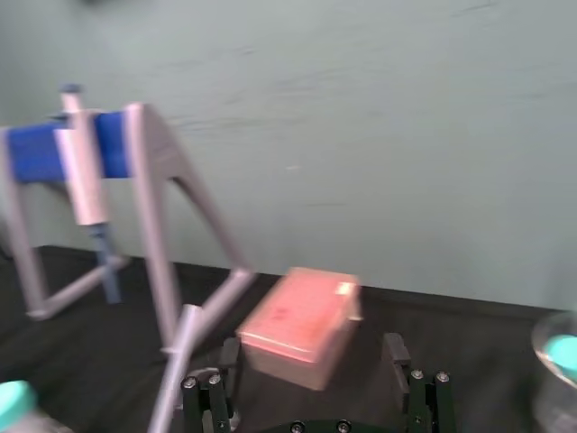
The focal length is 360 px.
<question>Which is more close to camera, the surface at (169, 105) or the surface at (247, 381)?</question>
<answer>surface at (247, 381)</answer>
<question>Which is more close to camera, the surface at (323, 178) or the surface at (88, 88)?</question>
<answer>surface at (323, 178)</answer>
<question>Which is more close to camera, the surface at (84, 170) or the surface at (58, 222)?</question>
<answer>surface at (84, 170)</answer>
